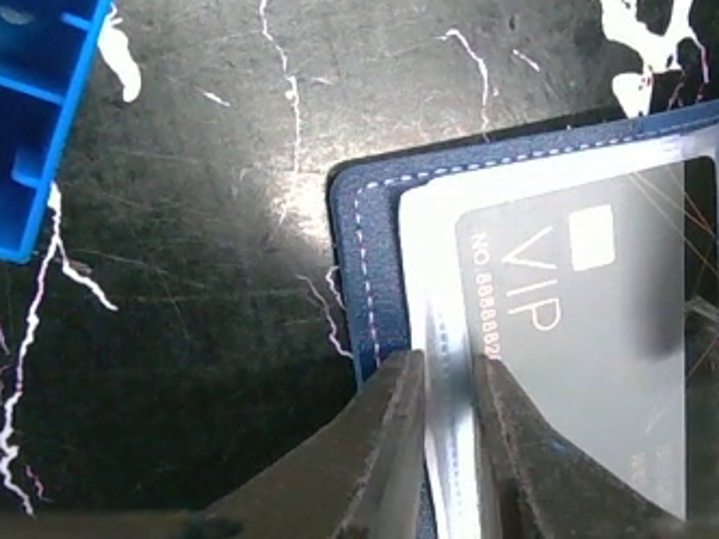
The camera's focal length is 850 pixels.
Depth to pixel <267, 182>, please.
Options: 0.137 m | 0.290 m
0.137 m
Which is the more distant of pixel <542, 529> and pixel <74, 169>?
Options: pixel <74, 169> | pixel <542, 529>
pixel <74, 169>
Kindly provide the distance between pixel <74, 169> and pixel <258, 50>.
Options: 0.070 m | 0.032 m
0.032 m
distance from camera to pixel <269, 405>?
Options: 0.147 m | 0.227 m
0.147 m
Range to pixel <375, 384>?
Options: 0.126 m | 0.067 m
0.126 m
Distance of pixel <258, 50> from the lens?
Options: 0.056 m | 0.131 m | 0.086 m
0.131 m
